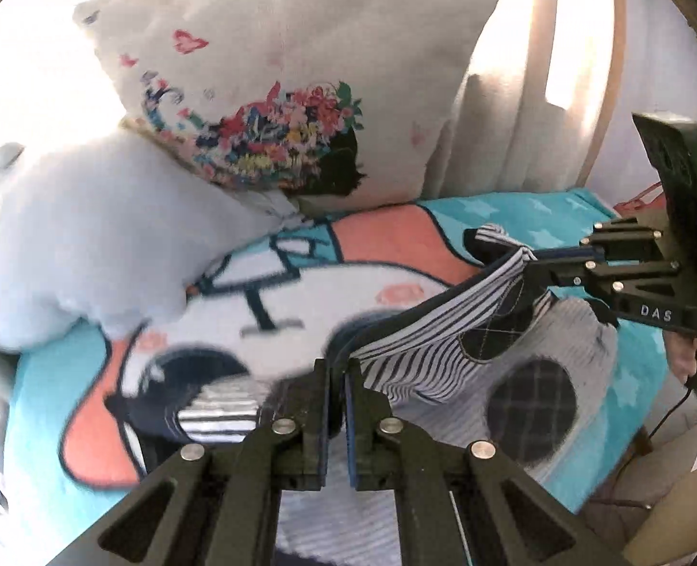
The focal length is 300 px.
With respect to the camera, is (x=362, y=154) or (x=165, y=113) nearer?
(x=165, y=113)

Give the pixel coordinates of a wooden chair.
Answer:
[676, 519]

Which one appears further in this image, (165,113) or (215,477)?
(165,113)

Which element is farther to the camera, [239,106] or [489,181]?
[489,181]

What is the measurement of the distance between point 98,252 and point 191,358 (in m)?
0.122

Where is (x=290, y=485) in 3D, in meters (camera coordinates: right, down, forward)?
(-0.015, 0.052, 0.062)

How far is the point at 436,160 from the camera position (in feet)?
1.199

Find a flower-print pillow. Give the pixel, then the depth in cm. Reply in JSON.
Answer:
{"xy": [291, 87], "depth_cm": 18.0}

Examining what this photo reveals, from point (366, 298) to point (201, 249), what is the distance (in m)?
0.162

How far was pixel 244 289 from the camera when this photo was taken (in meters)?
0.270

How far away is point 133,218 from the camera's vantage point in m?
0.190

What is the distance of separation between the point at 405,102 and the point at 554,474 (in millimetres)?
330

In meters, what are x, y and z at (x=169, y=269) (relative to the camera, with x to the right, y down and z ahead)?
(-0.162, -0.013, 0.233)

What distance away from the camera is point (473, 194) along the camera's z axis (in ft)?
1.445

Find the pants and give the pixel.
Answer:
[426,351]

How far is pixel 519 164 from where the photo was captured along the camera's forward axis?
1.402 feet

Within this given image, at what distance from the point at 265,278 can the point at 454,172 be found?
12.31 inches

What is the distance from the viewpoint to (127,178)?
0.590 feet

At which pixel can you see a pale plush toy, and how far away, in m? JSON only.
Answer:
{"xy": [99, 232], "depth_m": 0.171}

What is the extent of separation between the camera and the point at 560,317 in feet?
0.800

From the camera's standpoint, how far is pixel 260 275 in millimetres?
281

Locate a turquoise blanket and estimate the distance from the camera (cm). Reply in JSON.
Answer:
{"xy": [555, 217], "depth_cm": 40.0}
